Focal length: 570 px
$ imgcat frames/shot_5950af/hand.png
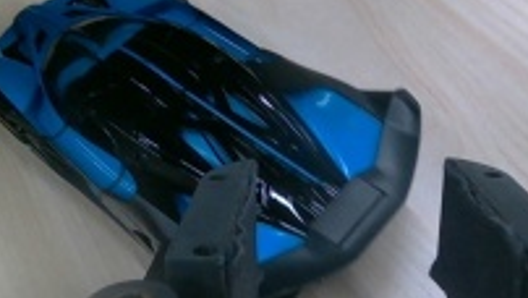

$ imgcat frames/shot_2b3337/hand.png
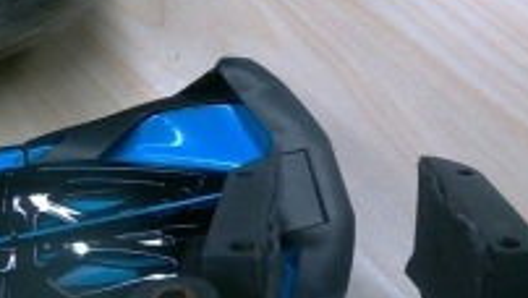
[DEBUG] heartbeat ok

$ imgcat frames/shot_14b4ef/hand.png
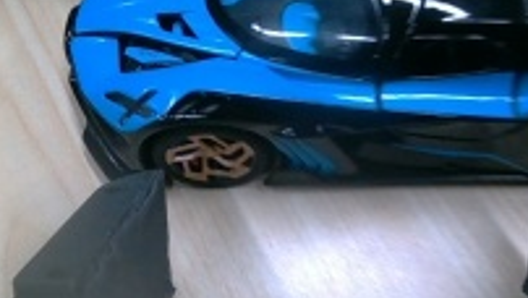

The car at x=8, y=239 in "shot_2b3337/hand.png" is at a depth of 9 centimeters.
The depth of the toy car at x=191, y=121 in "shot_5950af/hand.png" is 15 centimeters.
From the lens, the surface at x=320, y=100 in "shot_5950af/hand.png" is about 15 centimeters away.
